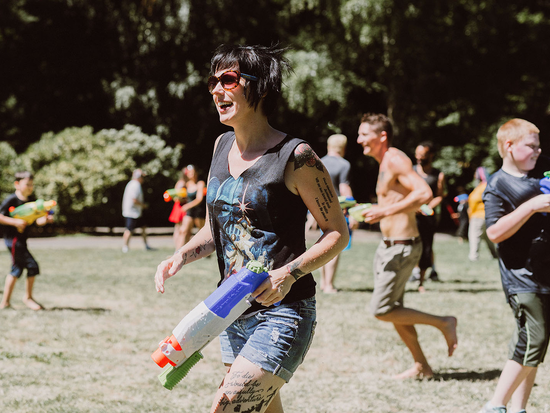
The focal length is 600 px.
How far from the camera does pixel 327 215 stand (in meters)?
2.55

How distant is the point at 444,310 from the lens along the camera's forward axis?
7685 millimetres

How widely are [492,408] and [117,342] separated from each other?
3.71 meters

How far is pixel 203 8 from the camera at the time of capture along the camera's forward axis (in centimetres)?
2358

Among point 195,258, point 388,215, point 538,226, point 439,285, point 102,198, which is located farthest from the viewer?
point 102,198

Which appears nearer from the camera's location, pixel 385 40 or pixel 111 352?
pixel 111 352

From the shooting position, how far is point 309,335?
260cm

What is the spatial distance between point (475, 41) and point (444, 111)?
11.6ft

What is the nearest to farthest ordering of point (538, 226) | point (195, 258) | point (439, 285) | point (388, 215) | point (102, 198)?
point (195, 258)
point (538, 226)
point (388, 215)
point (439, 285)
point (102, 198)

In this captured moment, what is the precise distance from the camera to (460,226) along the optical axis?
715 inches

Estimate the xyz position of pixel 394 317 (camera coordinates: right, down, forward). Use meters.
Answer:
(0.96, 0.89, 4.86)

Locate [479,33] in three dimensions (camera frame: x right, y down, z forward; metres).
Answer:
(7.42, -6.30, 22.05)

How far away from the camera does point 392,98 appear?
2244 centimetres

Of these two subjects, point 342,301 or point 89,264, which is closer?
point 342,301

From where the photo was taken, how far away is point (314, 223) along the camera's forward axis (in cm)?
956

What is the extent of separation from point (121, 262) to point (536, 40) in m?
17.6

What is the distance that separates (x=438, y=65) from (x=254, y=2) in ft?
26.2

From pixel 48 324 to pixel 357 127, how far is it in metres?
18.8

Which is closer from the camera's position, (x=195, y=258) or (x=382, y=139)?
(x=195, y=258)

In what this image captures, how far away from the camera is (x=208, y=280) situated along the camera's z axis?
9967 mm

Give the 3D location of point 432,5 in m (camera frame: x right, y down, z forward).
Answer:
(5.32, -6.79, 20.54)

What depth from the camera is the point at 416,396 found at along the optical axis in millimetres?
4565

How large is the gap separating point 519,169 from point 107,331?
4.56 meters
